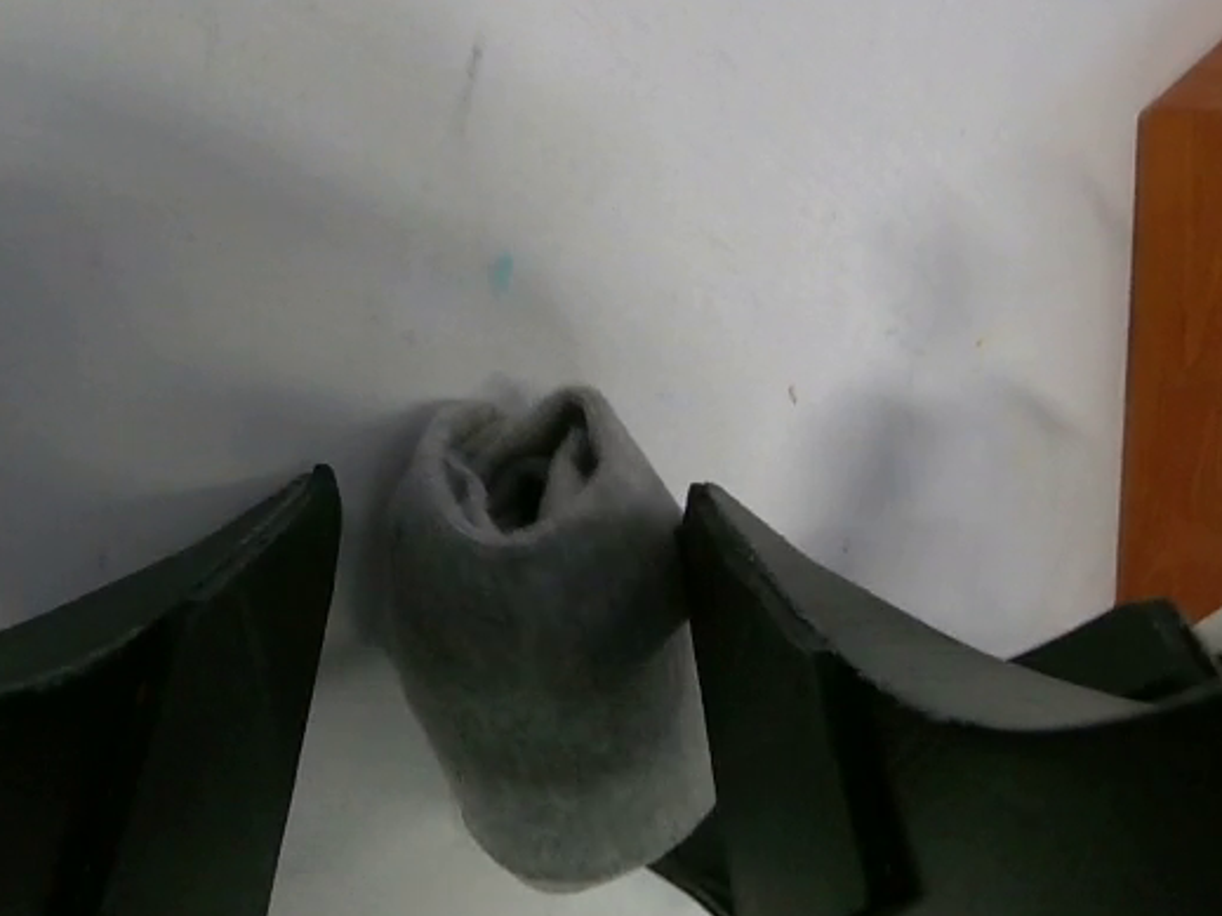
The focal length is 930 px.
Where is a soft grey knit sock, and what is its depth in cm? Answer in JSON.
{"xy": [538, 613], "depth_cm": 13.4}
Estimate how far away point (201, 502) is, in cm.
14.0
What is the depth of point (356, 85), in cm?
14.2
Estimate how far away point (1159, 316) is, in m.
0.392
